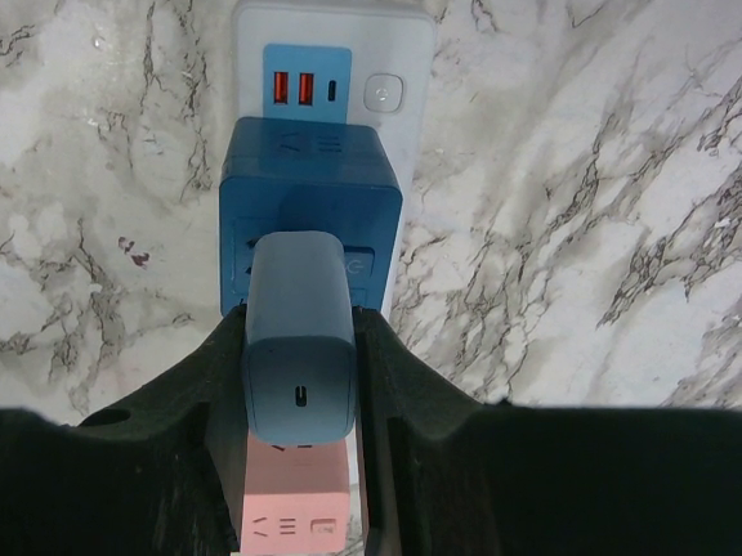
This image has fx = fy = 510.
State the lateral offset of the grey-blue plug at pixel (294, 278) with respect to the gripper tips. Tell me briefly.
5 millimeters left, roughly.

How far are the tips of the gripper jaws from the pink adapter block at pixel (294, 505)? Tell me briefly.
150 millimeters in a straight line.

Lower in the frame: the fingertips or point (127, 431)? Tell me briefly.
In the frame, point (127, 431) appears lower than the fingertips.

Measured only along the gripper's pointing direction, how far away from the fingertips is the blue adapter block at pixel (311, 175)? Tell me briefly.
Around 41 millimeters forward.

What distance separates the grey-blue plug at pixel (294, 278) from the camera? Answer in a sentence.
I'd estimate 133 millimeters.

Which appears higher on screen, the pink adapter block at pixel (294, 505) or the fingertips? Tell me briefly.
In the photo, the fingertips appear higher than the pink adapter block at pixel (294, 505).

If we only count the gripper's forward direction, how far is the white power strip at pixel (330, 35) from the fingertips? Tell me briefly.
103 millimeters forward.

